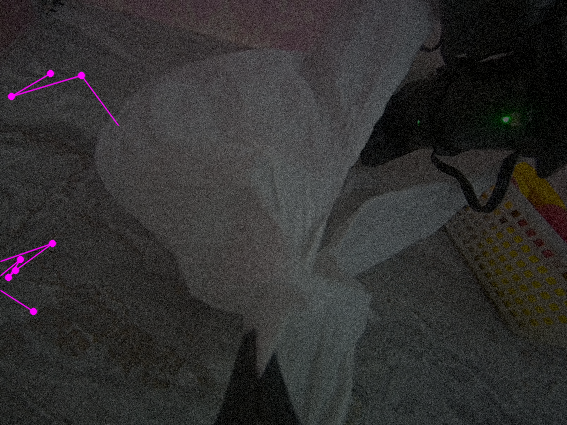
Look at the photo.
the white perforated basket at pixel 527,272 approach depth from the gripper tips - 13.5 cm
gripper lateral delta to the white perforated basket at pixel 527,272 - right: 29.2 cm
